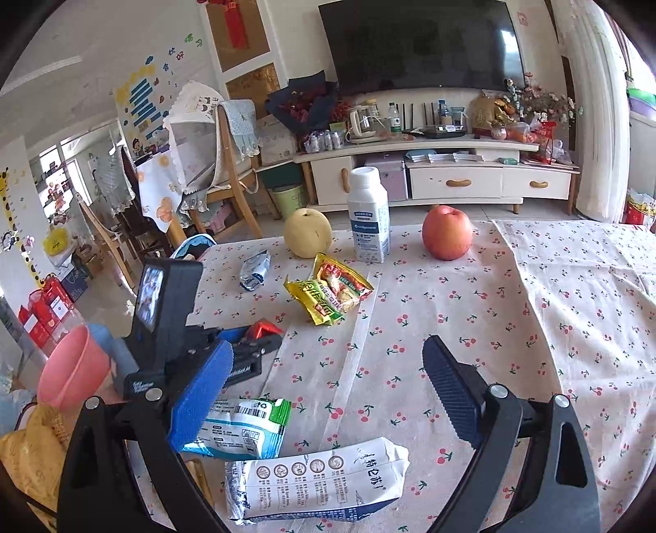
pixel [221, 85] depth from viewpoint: 1370 millimeters
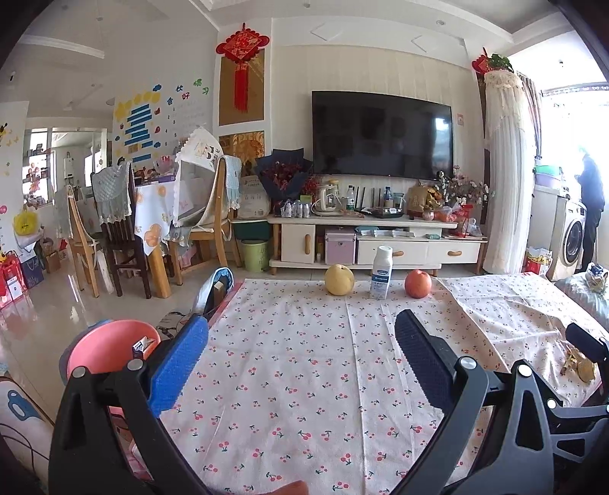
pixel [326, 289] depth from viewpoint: 644 millimeters
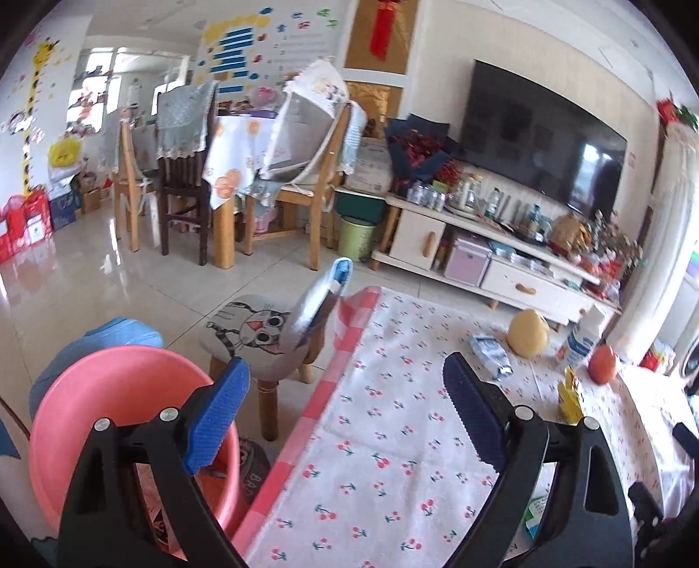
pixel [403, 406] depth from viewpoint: 274 millimeters
